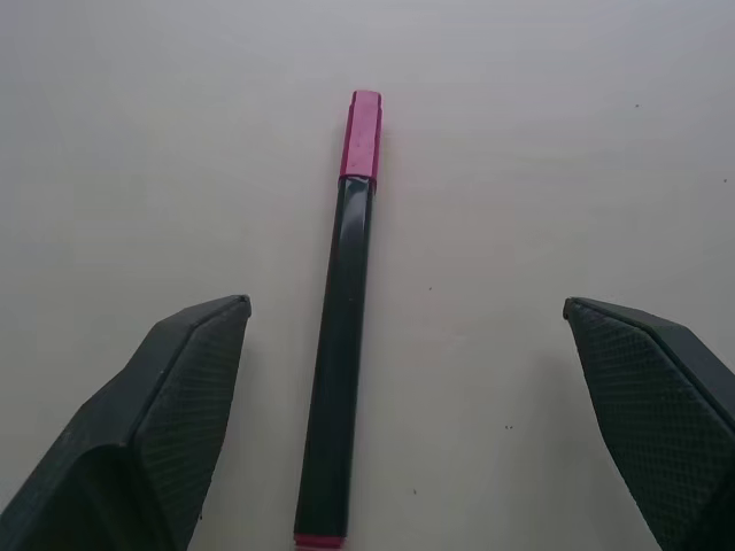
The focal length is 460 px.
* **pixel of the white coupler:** Not in view
* **3D distance between the spot at [332, 398] and the spot at [151, 451]:** 4 centimeters
* **the spot at [387, 96] distance to camera:** 14 centimeters
* **depth to the marker at [342, 392]:** 10 centimeters
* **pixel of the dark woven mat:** Not visible
